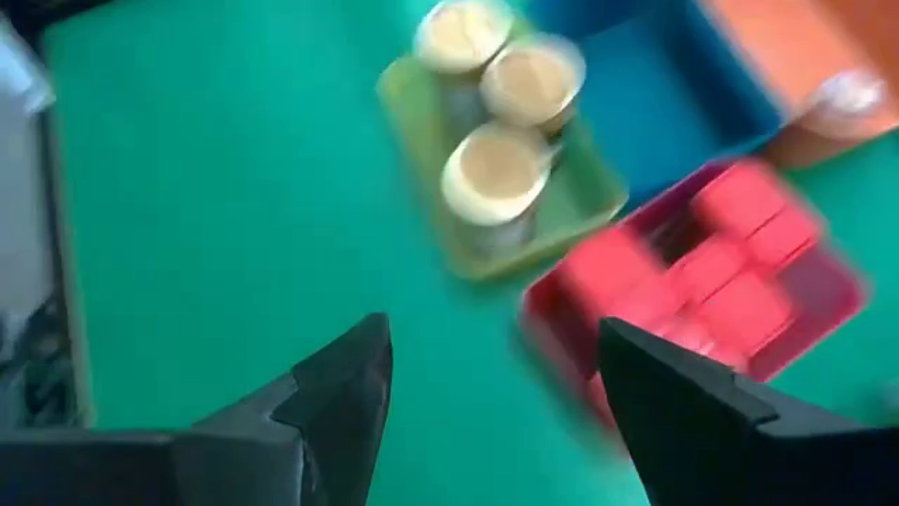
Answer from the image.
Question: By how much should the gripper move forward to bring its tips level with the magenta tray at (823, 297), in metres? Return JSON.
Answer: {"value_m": 0.15}

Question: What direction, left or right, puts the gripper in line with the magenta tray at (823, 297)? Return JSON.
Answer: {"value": "right"}

